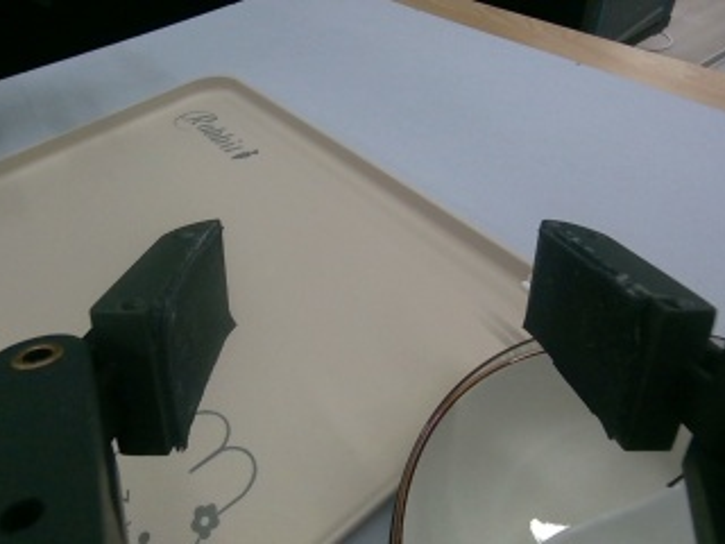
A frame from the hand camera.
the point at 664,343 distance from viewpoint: 7.5 cm
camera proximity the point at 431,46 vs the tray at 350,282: the tray at 350,282
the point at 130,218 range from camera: 32.1 cm
